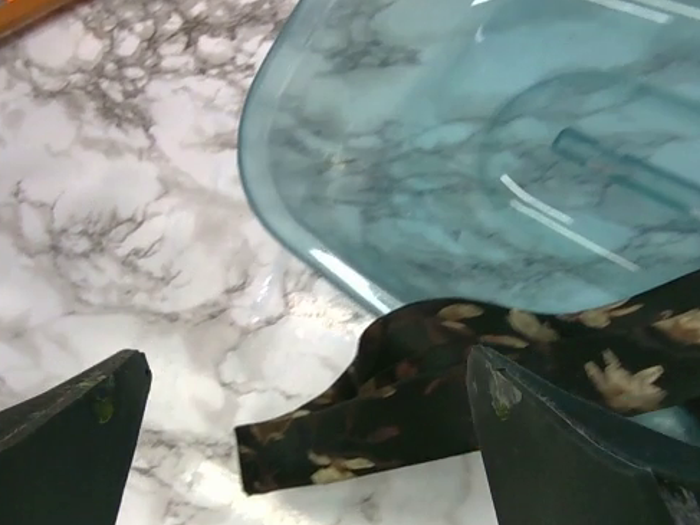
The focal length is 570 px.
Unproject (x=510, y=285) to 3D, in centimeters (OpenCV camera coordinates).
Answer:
(8.3, 1.2, 29.5)

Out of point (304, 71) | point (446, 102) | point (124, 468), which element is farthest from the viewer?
point (304, 71)

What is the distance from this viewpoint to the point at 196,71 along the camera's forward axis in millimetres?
427

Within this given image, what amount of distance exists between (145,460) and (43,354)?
122 mm

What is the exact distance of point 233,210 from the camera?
0.372 meters

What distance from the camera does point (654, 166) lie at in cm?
29.1

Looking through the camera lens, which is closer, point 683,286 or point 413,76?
point 683,286

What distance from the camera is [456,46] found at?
1.164 ft

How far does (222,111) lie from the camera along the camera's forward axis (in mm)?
404

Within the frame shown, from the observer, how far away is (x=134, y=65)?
1.489 ft

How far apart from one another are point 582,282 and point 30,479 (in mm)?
259

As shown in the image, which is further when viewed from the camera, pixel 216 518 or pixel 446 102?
pixel 446 102

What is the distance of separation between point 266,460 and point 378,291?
97 mm

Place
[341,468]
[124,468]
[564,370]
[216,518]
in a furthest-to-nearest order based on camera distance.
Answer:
[216,518] → [341,468] → [564,370] → [124,468]

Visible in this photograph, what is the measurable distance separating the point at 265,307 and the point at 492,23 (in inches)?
8.68

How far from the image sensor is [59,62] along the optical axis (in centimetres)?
49.1

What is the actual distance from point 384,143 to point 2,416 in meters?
0.285

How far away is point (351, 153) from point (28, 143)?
0.984 feet

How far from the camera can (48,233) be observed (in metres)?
0.427

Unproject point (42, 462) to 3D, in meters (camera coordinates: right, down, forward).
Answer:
(-0.052, 0.034, 0.092)

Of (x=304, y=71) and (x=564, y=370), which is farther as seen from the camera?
(x=304, y=71)

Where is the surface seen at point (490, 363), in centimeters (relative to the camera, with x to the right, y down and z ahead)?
(3.3, 2.4, 13.4)

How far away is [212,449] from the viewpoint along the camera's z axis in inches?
12.67
